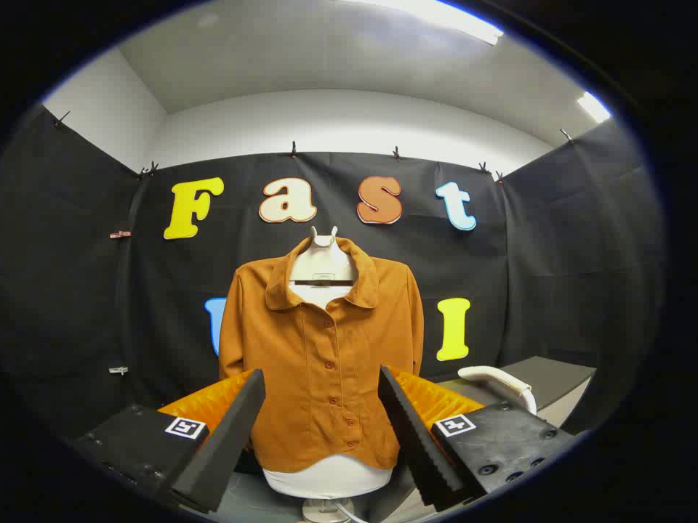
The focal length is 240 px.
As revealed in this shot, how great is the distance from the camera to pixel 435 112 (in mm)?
1295

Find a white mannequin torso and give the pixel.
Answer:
(326, 476)

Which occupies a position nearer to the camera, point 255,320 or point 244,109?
point 255,320

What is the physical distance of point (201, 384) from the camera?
0.667m

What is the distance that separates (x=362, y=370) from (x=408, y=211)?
2.634 feet

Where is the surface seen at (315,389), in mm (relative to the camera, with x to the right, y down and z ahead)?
(-58, 288, 399)

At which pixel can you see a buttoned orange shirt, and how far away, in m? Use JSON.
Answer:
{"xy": [321, 349], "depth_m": 0.426}

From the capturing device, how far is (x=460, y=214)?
3.447ft

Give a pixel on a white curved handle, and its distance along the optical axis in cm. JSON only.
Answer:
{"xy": [501, 378], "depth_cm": 41.1}

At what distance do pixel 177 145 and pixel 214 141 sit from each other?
0.853 feet

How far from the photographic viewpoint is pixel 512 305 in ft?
3.278

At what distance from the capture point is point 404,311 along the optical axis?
47.1 centimetres

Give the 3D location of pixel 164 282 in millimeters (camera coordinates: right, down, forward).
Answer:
(-722, 87, 731)

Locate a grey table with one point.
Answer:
(550, 378)

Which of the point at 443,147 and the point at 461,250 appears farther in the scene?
the point at 443,147

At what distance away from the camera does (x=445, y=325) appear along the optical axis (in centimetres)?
94.1

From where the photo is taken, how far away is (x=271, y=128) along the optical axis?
41.39 inches

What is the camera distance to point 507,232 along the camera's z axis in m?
1.109

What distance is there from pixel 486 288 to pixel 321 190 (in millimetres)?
923

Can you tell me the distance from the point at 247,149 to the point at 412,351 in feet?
3.917

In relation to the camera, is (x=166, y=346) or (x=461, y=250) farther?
(x=461, y=250)
